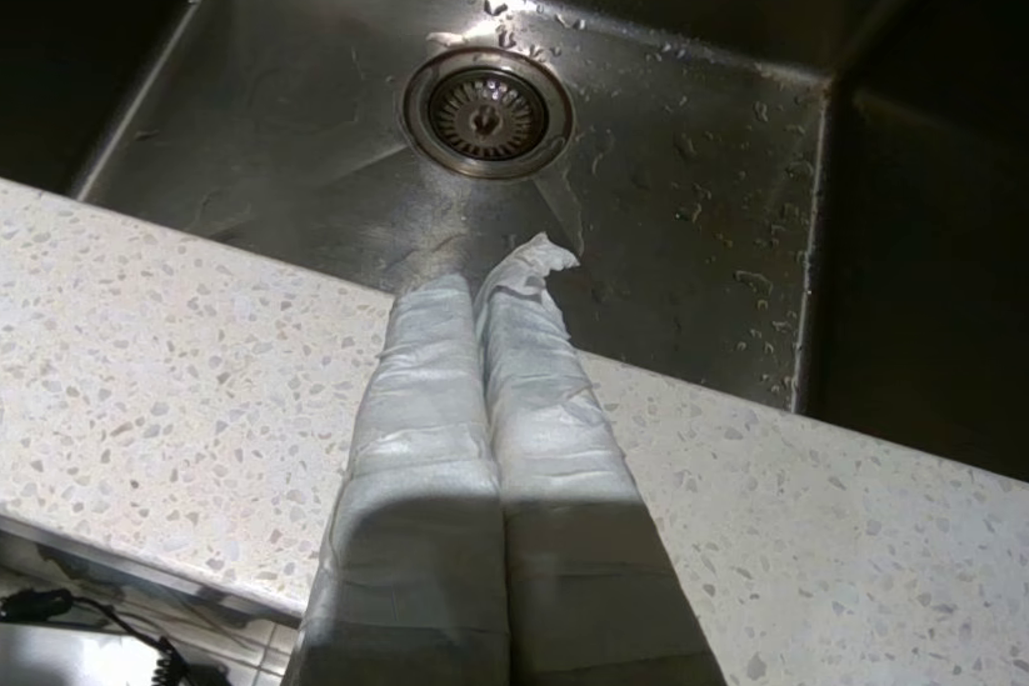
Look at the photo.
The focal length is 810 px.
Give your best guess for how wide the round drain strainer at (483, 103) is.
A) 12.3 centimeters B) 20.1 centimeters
A) 12.3 centimeters
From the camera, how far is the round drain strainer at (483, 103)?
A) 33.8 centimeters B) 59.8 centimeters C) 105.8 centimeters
B) 59.8 centimeters
